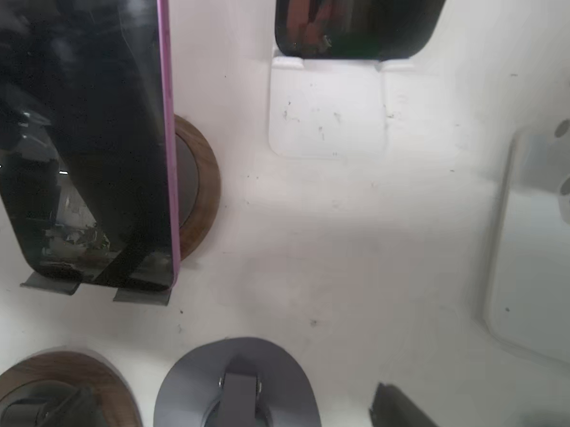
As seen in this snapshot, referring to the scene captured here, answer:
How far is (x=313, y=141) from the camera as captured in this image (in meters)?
0.19

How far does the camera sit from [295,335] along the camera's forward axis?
6.70 inches

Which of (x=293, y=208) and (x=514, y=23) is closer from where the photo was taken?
(x=293, y=208)

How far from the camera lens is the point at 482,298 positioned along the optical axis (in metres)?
0.18

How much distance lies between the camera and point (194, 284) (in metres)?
0.17

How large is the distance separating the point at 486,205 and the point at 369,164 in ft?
0.22

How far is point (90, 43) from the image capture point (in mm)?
88

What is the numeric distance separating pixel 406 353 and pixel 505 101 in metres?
0.15

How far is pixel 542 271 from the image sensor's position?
187mm

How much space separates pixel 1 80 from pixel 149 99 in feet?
0.16

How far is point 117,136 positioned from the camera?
102 millimetres

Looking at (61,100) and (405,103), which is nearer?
(61,100)

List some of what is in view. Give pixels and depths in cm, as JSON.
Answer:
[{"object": "grey phone stand", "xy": [178, 413], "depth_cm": 15.5}]

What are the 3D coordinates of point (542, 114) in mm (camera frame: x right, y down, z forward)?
(148, -54, 216)

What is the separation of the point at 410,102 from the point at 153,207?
16.7 centimetres

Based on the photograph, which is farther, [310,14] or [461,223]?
[461,223]

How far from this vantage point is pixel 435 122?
0.21 m

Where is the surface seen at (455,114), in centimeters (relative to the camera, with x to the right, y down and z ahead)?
(9.9, -5.5, 21.1)
